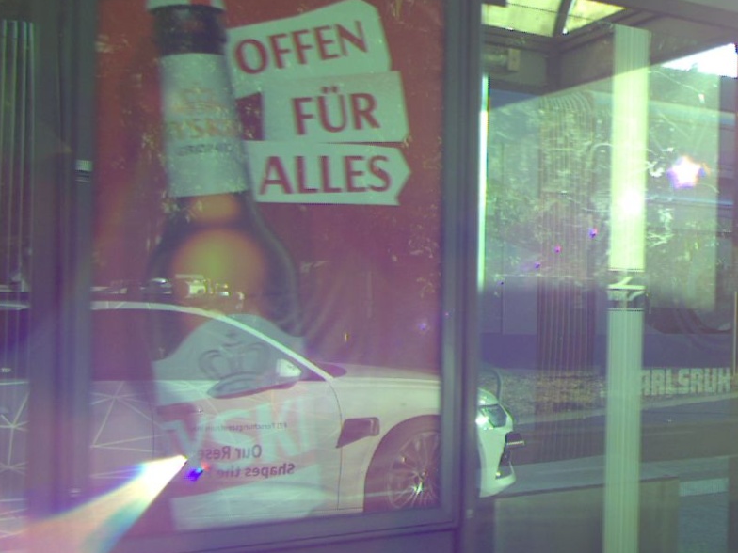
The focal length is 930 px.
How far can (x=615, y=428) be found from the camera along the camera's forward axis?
3.52m

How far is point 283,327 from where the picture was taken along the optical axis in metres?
3.03

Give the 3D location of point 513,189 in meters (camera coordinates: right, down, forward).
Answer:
(1.02, -0.59, 6.47)

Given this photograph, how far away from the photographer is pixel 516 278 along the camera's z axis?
645 cm

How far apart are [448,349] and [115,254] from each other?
1.12 metres

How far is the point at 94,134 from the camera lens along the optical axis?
9.20ft

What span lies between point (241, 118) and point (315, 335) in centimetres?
70

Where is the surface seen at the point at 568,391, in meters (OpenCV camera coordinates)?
(1.43, 0.80, 6.53)

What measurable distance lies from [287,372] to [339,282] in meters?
0.33

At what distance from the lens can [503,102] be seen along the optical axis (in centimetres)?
636

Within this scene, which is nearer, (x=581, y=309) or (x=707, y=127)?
(x=581, y=309)

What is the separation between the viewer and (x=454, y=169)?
10.6 ft

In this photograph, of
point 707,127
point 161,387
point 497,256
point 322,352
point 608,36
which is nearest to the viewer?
point 161,387

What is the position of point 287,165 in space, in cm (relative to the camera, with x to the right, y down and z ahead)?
(-25, -34, 303)

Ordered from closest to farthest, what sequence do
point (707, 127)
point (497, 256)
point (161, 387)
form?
point (161, 387) → point (497, 256) → point (707, 127)

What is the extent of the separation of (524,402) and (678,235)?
176 centimetres

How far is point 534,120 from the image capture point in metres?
6.53

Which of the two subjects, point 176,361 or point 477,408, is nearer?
point 176,361

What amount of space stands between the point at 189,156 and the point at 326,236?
19.5 inches

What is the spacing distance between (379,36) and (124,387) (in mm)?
1365

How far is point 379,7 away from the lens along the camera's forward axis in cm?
315

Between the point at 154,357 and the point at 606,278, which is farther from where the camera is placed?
the point at 606,278

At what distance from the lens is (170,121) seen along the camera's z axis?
2.88 m
